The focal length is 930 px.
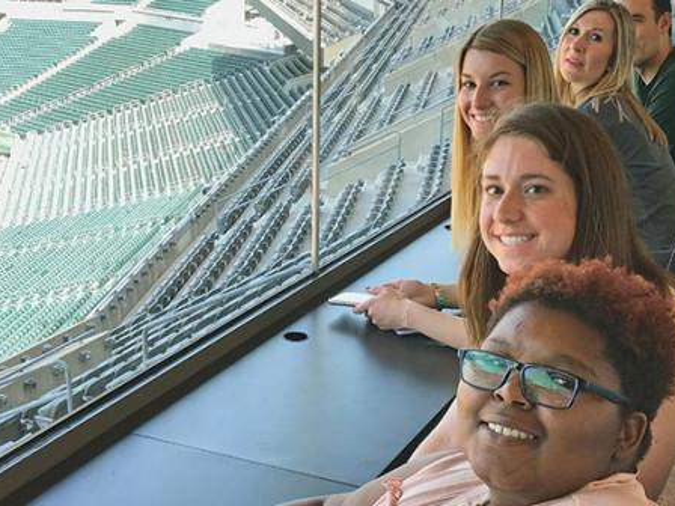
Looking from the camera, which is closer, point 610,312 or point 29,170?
point 610,312

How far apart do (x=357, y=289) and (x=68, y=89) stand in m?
3.10

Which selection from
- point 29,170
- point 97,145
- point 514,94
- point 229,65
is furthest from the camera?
point 97,145

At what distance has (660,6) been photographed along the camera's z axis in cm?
235

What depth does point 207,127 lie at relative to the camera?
4461mm

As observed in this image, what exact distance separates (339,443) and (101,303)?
200cm

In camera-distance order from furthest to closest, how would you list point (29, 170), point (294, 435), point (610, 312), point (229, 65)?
point (29, 170) > point (229, 65) > point (294, 435) > point (610, 312)

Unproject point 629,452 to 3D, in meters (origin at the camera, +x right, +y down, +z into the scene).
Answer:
(0.21, 0.15, 0.68)

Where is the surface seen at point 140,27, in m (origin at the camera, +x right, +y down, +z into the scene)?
(-0.76, -0.87, 3.58)

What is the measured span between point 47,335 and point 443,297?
4.28 feet

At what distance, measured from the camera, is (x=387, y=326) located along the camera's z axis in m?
1.63

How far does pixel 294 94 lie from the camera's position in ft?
7.45

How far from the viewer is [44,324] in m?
3.31

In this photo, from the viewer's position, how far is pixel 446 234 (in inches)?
91.2

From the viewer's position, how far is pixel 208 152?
4125mm

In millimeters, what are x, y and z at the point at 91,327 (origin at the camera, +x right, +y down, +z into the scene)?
(-665, 201, 2512)

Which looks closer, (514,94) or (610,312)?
(610,312)

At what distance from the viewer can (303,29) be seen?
2.03m

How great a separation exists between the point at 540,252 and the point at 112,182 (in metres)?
4.21

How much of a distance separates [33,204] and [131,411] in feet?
10.2

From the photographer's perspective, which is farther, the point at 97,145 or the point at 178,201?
the point at 97,145

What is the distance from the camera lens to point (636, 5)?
2316mm

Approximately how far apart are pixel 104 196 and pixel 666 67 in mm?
3467
